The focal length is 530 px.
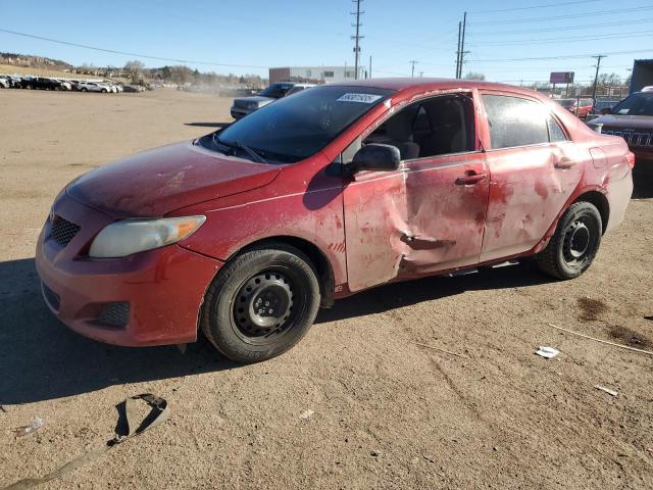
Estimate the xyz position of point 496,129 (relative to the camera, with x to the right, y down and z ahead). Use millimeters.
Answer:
(1347, -918, 4203)

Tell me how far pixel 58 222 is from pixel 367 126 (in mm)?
2071

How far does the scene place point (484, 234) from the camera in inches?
162

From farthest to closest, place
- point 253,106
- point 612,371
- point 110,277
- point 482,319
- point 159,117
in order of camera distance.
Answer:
point 159,117
point 253,106
point 482,319
point 612,371
point 110,277

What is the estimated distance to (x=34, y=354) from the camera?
3.32 metres

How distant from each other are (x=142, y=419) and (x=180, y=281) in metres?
0.74

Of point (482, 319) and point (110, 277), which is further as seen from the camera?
point (482, 319)

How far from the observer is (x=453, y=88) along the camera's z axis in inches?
161

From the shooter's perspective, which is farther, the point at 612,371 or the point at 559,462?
the point at 612,371

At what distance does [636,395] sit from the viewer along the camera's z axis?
123 inches

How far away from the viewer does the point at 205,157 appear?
3.65m

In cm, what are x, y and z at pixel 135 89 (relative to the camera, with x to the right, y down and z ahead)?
(-2500, -2033, 6925)

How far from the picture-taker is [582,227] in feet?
15.9

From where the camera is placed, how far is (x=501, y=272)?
524 cm

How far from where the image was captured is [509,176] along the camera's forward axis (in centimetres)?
414

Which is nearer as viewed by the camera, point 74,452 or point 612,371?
point 74,452

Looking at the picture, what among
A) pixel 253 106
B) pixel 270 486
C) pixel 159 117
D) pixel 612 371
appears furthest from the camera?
pixel 159 117

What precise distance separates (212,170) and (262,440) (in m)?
1.63

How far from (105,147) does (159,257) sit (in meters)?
11.6

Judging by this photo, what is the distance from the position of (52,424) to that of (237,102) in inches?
733

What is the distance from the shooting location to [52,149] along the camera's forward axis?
12344 millimetres

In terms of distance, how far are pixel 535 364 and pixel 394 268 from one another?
1.11m

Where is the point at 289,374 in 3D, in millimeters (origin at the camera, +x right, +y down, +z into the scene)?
(-229, 792, 3254)
